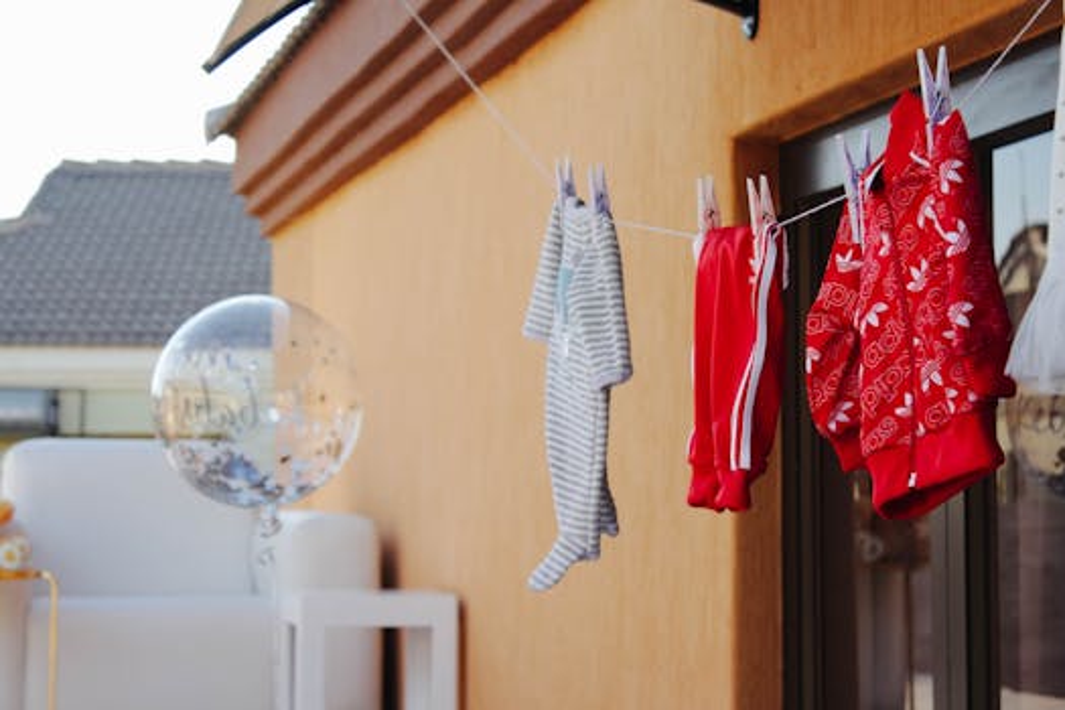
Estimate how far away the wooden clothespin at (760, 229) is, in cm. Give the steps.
Endpoints: (746, 178), (784, 289)
Physical span: about 20.7 cm
Span in pixels = sqrt((784 - 746)^2 + (289 - 178)^2) = 117 px
Focal length: about 1810 px
Depth = focal length * physical span / span in pixels = 1810 * 20.7 / 117 = 320.2 cm
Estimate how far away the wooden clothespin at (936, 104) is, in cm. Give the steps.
Endpoints: (919, 49), (930, 150)
Physical span: about 15.3 cm
Span in pixels = sqrt((930 - 919)^2 + (150 - 49)^2) = 102 px
Depth = focal length * physical span / span in pixels = 1810 * 15.3 / 102 = 271.5 cm
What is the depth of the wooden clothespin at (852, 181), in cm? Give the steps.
Endpoints: (843, 134), (858, 244)
Physical span: about 18.0 cm
Span in pixels = sqrt((858 - 843)^2 + (244 - 134)^2) = 111 px
Depth = focal length * physical span / span in pixels = 1810 * 18.0 / 111 = 293.5 cm
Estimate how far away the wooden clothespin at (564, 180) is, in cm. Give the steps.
Endpoints: (561, 159), (568, 197)
Physical span: about 8.4 cm
Span in pixels = sqrt((568 - 561)^2 + (197 - 159)^2) = 39 px
Depth = focal length * physical span / span in pixels = 1810 * 8.4 / 39 = 389.8 cm
